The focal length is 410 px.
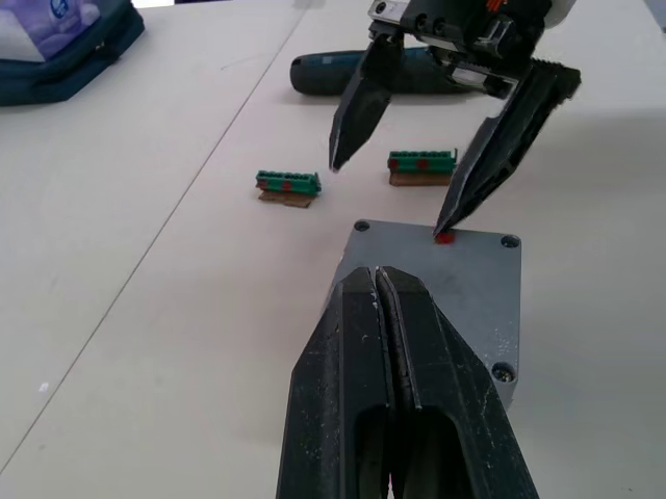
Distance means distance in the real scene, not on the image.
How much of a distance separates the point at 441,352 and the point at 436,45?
0.158 m

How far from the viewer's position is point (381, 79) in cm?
20.4

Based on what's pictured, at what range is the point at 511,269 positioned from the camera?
6.19 inches

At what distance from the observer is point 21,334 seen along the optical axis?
257mm

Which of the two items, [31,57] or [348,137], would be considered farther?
[31,57]

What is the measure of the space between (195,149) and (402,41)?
218 mm

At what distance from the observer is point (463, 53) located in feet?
0.558

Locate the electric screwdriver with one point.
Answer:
[416, 75]

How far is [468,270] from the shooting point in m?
0.160

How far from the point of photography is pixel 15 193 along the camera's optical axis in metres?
0.360

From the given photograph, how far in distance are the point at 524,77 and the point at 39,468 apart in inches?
11.14

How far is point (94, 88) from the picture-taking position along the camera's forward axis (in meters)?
0.462

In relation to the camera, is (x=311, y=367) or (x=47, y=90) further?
(x=47, y=90)

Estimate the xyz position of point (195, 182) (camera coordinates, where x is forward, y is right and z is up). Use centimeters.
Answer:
(31.8, -10.8, 5.2)

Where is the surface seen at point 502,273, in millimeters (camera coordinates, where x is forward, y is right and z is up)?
(157, 65, -10)

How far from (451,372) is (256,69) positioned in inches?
16.92

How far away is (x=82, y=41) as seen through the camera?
45.8cm

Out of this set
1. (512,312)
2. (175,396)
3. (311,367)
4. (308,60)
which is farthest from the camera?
(308,60)
